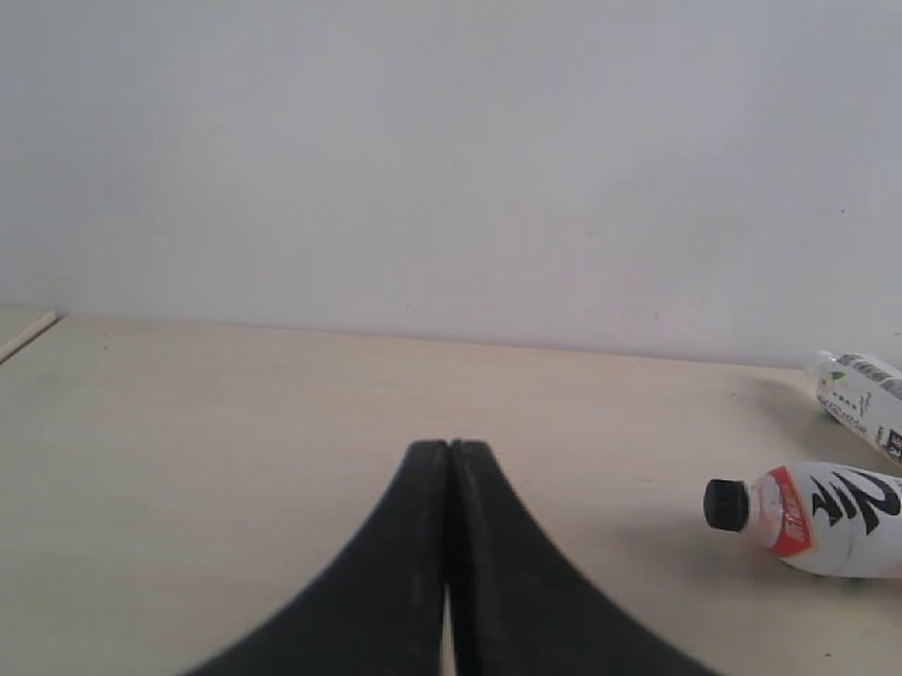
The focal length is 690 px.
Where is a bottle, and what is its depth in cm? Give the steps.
Location: (828, 517)
Endpoints: (802, 462), (802, 569)
Size in pixels = 569 - 462 = 107 px
True size ≈ 6.1 cm
Depth = focal length × true size / size in pixels = 690 × 6.1 / 107 = 39.3 cm
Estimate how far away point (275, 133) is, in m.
0.628
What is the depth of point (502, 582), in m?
0.075
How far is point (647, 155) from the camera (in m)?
0.628
